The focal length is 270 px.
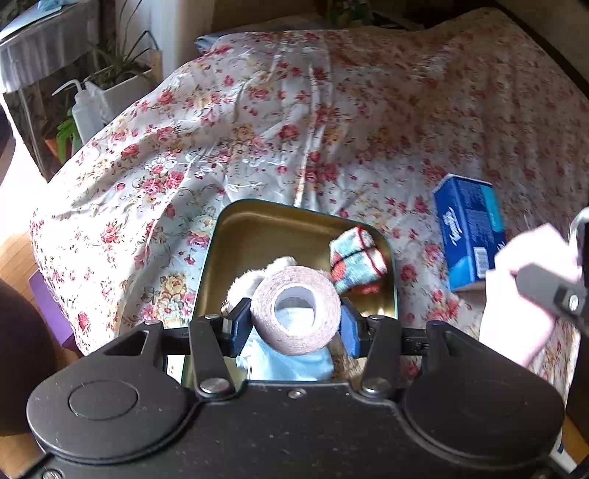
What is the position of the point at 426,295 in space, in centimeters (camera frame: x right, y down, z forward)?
(16.9, 7.2, 32.9)

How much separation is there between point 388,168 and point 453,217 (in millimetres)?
122

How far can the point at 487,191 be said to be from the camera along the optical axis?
33.6 centimetres

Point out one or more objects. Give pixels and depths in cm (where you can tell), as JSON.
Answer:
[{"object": "blue tissue pack", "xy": [469, 230], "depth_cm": 30.6}, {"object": "open metal tin", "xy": [235, 235], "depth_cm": 29.7}, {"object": "folded striped cloth", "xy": [355, 264], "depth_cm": 27.5}, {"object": "pale furry toy", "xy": [254, 279]}, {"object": "flowered bedspread", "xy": [257, 129], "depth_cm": 34.2}]

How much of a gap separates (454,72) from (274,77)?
508 mm

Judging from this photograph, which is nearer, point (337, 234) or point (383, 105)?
point (337, 234)

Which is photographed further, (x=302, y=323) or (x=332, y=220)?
(x=332, y=220)

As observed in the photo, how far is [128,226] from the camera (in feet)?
0.89

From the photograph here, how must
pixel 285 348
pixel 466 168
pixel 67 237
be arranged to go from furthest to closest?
pixel 466 168 → pixel 67 237 → pixel 285 348

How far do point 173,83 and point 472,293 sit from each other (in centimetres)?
52.4

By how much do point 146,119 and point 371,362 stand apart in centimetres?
40.3

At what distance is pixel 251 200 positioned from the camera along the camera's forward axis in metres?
0.29

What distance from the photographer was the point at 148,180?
30.3 centimetres

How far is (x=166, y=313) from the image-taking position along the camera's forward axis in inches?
9.49

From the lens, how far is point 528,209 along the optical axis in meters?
0.46

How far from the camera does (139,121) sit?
32.2 cm

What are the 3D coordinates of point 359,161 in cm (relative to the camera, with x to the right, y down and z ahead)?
(9.0, -11.4, 38.2)

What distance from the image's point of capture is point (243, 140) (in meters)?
0.35
